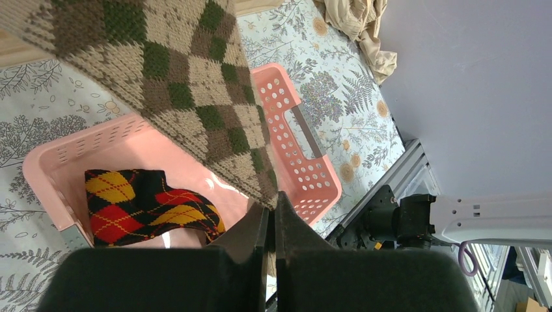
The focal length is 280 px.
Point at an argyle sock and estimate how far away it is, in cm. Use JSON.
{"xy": [138, 208], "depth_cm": 28.8}
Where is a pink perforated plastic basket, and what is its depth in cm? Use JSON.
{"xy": [121, 144], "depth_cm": 31.6}
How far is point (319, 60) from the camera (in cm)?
55.8
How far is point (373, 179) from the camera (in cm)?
59.8
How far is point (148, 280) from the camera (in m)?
0.031
